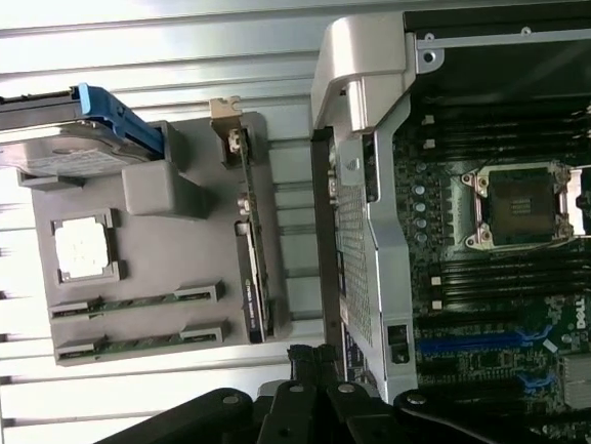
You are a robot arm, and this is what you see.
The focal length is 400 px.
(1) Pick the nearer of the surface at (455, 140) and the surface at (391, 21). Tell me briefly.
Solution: The surface at (391, 21) is the nearer one.
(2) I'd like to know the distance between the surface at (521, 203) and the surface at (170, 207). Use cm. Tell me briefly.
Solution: About 30.2 cm, straight-line.
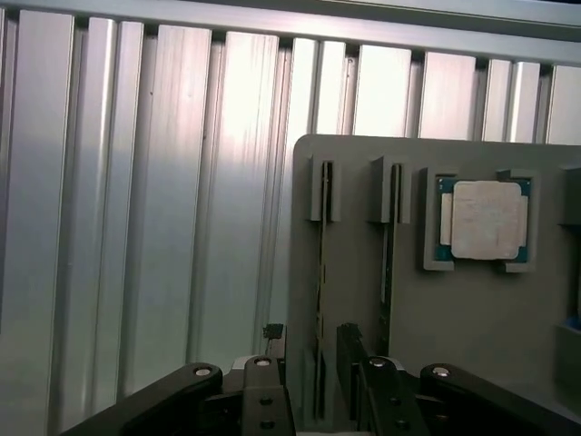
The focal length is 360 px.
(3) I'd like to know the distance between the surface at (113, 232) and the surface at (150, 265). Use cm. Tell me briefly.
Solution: About 2.9 cm, straight-line.
